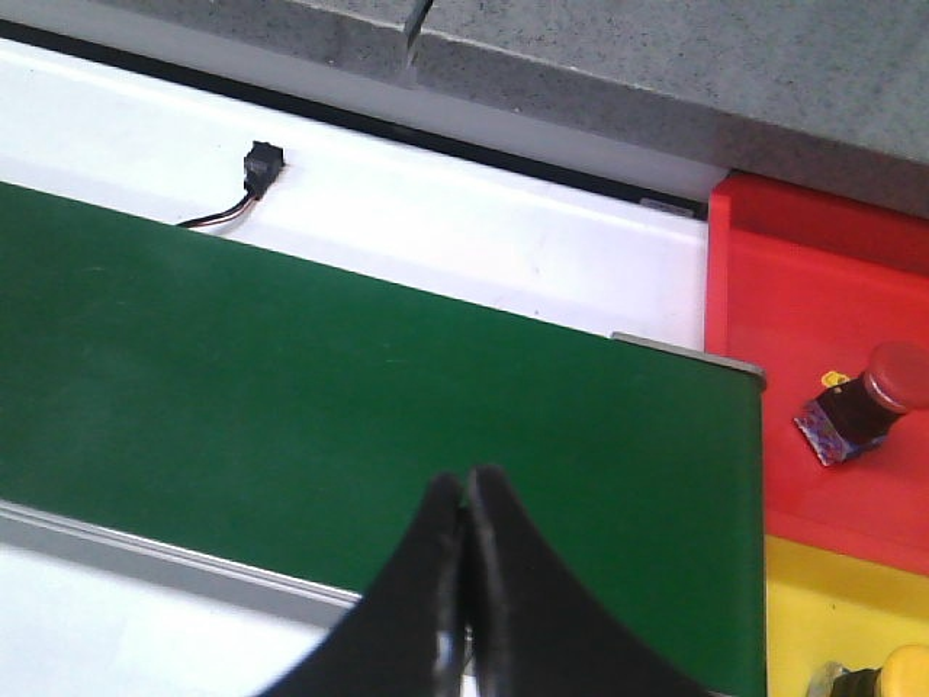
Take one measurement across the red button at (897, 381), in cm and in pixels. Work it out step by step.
Real size ~ 3.5 cm
Edge pixels: (897, 341), (897, 410)
Size in the image = 410 - 341 = 69 px
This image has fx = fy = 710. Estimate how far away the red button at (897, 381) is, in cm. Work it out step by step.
Depth = focal length * real size / size in the image = 710 * 3.5 / 69 = 36.0 cm
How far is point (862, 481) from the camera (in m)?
0.401
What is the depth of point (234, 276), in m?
0.342
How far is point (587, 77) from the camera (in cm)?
42.9
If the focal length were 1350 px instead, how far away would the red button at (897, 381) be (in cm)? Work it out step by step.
Depth = focal length * real size / size in the image = 1350 * 3.5 / 69 = 68.5 cm
